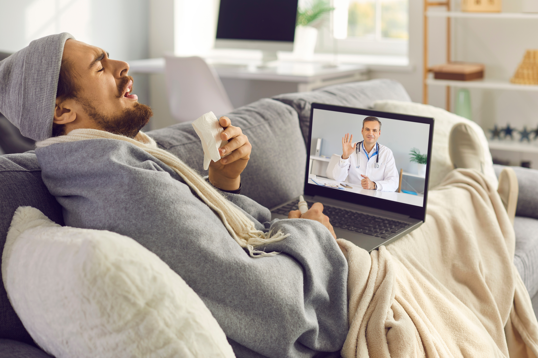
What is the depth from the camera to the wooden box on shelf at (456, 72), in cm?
286.5
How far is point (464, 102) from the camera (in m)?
2.922
